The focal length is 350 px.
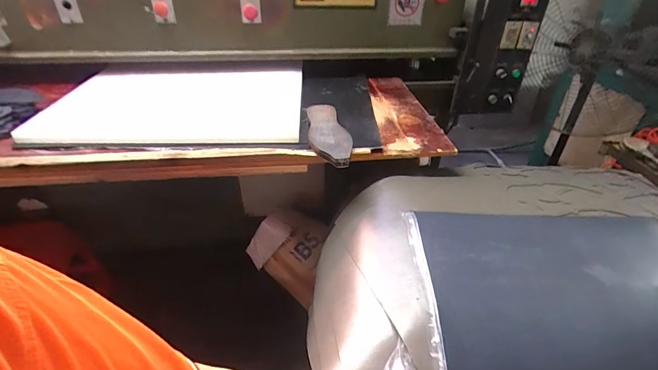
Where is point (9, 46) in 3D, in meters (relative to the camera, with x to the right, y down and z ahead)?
(-0.923, -0.399, 0.999)

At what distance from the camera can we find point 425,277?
0.597 meters

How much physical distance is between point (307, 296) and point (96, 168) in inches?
35.06

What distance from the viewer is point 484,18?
1245 millimetres

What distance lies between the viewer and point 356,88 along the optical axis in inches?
50.31

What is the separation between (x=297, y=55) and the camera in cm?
124.0

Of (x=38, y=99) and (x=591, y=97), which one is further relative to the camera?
(x=591, y=97)

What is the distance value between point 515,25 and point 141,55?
51.46 inches

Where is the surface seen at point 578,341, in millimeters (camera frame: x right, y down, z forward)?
(406, 255, 562)

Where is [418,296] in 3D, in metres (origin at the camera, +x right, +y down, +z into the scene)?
(0.152, 0.189, 0.586)

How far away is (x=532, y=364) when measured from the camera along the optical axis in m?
0.540

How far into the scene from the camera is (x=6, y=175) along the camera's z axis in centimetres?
77.7

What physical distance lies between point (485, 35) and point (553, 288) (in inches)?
39.71

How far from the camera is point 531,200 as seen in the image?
0.821 m

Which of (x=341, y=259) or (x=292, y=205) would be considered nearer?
(x=341, y=259)

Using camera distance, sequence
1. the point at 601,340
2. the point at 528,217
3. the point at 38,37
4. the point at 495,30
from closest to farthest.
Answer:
the point at 601,340 < the point at 528,217 < the point at 38,37 < the point at 495,30

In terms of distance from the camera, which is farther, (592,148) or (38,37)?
(592,148)

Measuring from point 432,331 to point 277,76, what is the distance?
3.464ft

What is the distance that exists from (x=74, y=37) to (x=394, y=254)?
113.4cm

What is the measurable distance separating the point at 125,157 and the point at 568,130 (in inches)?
68.93

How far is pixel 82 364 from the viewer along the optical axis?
0.613 ft

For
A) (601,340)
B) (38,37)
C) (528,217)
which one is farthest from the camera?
(38,37)

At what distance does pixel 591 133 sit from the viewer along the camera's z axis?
60.07 inches
